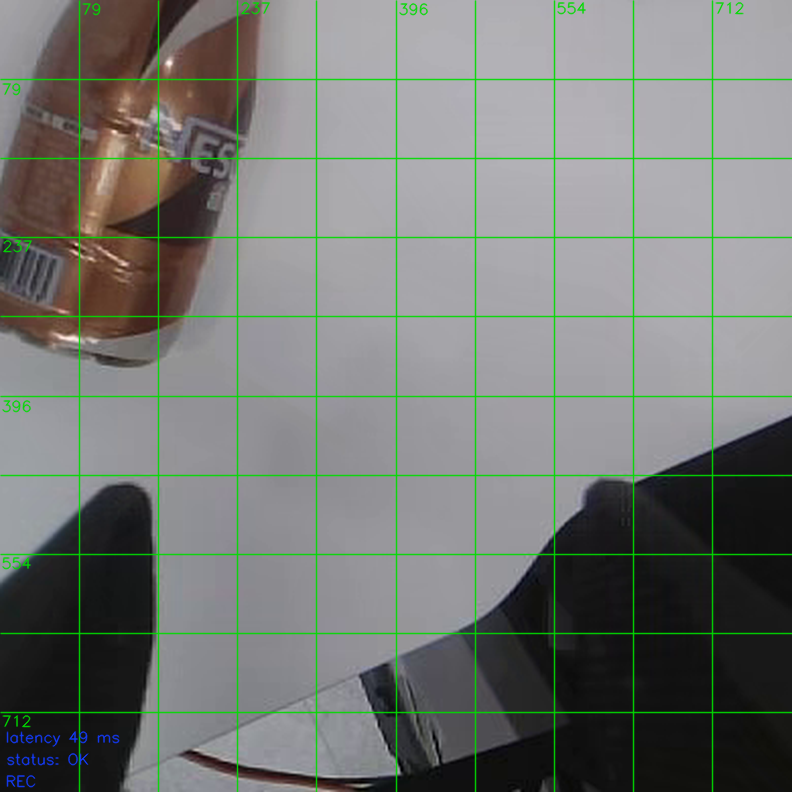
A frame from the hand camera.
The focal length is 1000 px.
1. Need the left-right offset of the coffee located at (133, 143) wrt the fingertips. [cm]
5.6 cm left
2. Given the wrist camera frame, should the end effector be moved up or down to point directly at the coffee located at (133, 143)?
up
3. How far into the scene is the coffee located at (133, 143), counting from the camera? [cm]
24.7 cm
